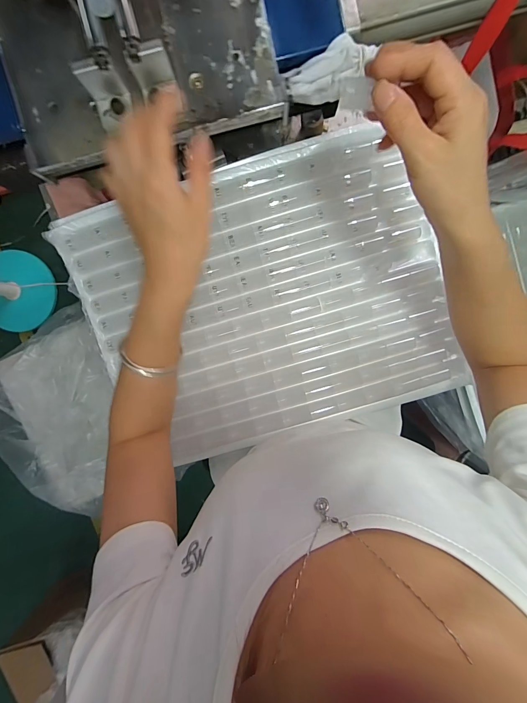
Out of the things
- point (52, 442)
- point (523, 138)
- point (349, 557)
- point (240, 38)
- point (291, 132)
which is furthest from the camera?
point (52, 442)

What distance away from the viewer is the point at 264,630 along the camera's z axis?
0.161 m

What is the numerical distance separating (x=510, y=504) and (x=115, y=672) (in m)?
0.251

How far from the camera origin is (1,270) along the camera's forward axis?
1.068 meters

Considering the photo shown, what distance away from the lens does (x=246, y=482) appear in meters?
0.235

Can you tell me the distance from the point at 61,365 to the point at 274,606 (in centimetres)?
76.6

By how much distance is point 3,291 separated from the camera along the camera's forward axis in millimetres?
1025

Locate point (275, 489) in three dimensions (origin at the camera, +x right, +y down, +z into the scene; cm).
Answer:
(0.9, 9.8, 21.6)

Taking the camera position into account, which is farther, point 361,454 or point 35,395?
point 35,395

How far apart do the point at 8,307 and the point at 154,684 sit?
1290 mm

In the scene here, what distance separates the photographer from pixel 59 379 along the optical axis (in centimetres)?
73.8

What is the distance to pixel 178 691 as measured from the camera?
15.8 cm

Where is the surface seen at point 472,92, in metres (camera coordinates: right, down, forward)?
(0.128, -0.159, 0.188)

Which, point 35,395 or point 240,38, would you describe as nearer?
point 240,38

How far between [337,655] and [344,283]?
0.341 metres

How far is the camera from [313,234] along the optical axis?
1.251ft

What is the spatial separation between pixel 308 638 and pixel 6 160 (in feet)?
1.748

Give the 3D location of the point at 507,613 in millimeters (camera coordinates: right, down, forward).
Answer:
(118, 126, 148)

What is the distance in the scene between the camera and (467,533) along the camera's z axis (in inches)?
7.04

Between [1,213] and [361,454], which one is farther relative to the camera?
[1,213]

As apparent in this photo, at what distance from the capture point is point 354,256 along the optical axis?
386 millimetres

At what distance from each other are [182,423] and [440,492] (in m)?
0.300

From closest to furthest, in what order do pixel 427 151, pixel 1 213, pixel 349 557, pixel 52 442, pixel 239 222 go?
pixel 349 557
pixel 427 151
pixel 239 222
pixel 52 442
pixel 1 213
